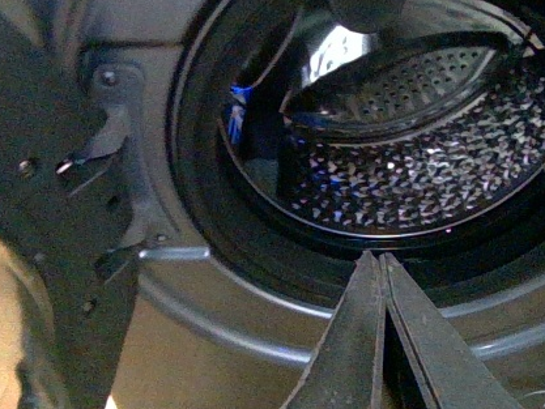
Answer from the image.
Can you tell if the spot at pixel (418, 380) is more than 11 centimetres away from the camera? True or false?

false

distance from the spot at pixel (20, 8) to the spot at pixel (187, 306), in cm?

28.2 centimetres

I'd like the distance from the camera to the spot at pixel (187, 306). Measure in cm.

48.5 centimetres

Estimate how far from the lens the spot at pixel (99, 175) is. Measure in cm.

34.0 centimetres

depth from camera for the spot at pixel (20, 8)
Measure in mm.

299 millimetres

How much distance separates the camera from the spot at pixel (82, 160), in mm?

330 millimetres

